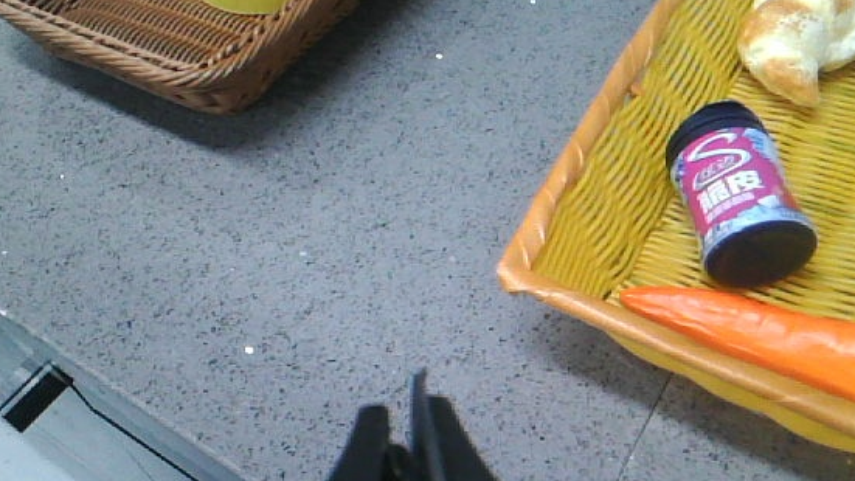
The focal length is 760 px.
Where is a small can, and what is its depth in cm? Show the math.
Location: (758, 238)
Opposite edges: (696, 112), (773, 279)
Size in pixels = sqrt((773 - 696)^2 + (279 - 112)^2) = 184 px
Actual size: about 8.7 cm
Depth = focal length * actual size / size in pixels = 760 * 8.7 / 184 = 35.9 cm
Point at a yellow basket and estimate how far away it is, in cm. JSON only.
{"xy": [605, 230], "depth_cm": 35.8}
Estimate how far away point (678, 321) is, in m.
0.323
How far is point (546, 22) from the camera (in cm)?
51.5
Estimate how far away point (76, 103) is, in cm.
50.6
